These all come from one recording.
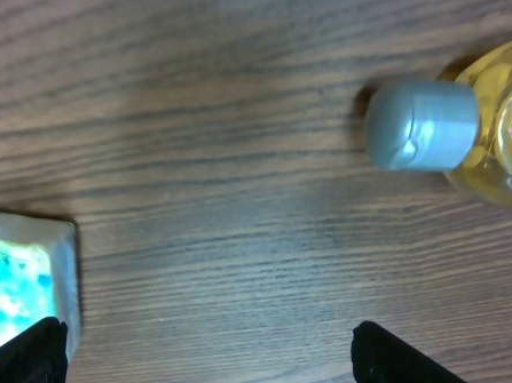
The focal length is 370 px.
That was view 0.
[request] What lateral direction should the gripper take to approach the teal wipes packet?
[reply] left
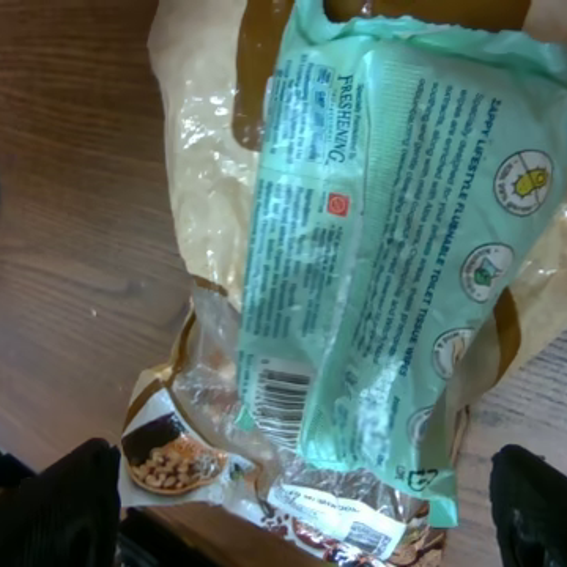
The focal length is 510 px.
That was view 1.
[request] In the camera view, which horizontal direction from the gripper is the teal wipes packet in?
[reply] right
